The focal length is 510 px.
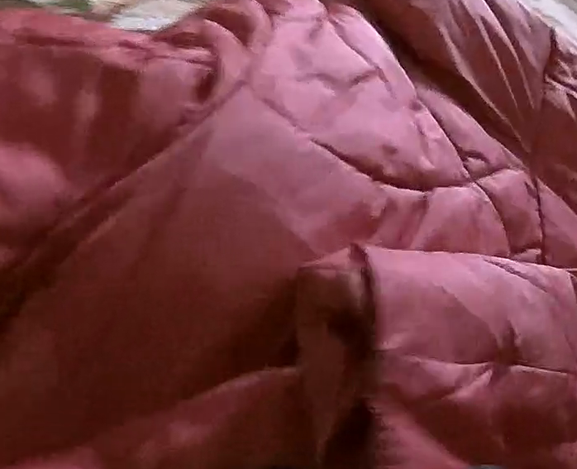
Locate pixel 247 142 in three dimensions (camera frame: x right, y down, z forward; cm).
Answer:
(-1.1, -2.4, 13.1)

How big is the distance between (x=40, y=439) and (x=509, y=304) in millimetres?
118

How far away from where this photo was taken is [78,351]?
0.348 ft

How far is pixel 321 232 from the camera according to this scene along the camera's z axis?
0.446 ft

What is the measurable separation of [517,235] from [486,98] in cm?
7.6

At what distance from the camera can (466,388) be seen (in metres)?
0.105

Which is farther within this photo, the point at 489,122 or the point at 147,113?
the point at 489,122

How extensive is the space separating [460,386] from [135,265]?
78 millimetres

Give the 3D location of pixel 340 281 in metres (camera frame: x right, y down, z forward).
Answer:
(0.011, 0.010, 0.112)

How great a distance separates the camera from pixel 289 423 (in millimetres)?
117

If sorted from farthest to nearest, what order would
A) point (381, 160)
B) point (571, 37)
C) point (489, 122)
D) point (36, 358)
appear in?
point (571, 37), point (489, 122), point (381, 160), point (36, 358)

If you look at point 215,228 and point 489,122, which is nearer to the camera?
point 215,228

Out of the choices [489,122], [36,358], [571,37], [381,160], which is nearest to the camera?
[36,358]

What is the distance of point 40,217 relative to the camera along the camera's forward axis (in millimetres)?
100

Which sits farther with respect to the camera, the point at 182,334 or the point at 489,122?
the point at 489,122

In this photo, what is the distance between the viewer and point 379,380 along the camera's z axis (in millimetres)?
101

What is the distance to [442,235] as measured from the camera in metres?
0.168

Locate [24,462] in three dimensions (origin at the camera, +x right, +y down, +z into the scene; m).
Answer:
(-0.063, 0.047, 0.098)

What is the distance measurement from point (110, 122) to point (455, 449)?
0.109 m

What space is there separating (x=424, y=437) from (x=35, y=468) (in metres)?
0.090

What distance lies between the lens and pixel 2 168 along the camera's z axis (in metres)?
0.096

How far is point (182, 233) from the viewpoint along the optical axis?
11.8 cm

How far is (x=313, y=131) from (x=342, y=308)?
5.8 cm
